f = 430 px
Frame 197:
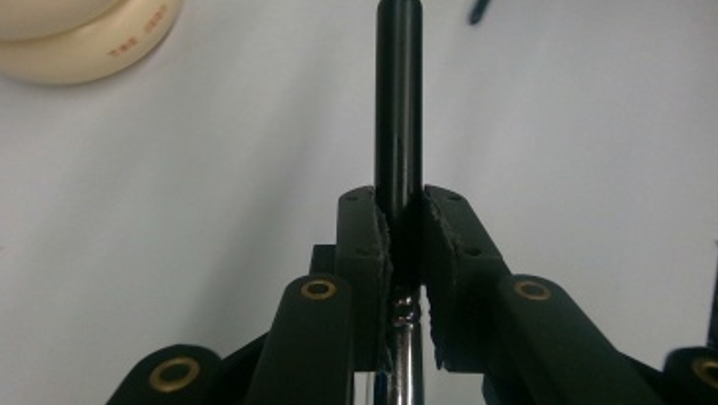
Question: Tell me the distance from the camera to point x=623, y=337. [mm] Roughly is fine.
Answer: 188 mm

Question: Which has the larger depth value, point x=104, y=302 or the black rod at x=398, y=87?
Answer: Point x=104, y=302

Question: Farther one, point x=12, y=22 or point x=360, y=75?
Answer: Point x=360, y=75

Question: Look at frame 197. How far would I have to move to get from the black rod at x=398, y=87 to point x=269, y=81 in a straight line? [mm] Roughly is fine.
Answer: 128 mm

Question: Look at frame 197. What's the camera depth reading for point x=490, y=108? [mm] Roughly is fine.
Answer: 207 mm

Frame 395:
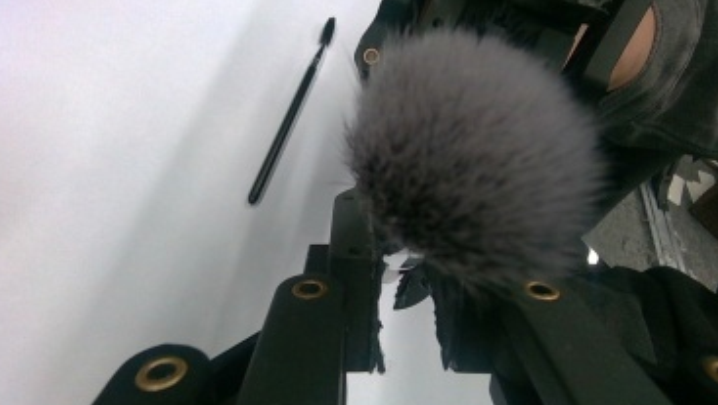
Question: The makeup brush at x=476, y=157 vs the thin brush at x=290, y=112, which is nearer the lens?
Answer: The makeup brush

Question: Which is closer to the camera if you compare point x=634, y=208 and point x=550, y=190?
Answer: Point x=550, y=190

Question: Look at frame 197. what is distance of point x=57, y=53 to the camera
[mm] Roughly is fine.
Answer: 165 mm

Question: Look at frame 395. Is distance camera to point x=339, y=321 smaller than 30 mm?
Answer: Nope

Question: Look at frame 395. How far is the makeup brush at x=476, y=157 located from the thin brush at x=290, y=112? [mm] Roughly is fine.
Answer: 219 mm

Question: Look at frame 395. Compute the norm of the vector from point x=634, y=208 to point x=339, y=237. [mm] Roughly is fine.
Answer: 1339 mm

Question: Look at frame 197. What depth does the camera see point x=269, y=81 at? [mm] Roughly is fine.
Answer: 201 mm

